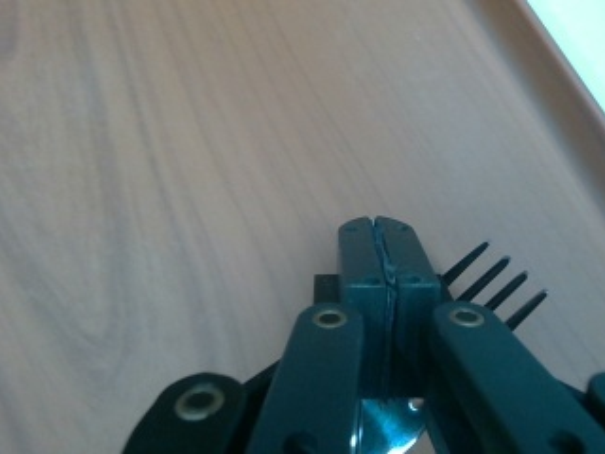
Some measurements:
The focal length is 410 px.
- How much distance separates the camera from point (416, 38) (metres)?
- 0.129 m
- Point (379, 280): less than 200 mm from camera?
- Yes
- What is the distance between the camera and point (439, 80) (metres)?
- 0.124 m
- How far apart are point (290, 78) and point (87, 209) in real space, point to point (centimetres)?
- 7.1 cm
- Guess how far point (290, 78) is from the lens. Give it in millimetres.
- 129 mm
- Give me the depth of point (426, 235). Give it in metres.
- 0.113 m
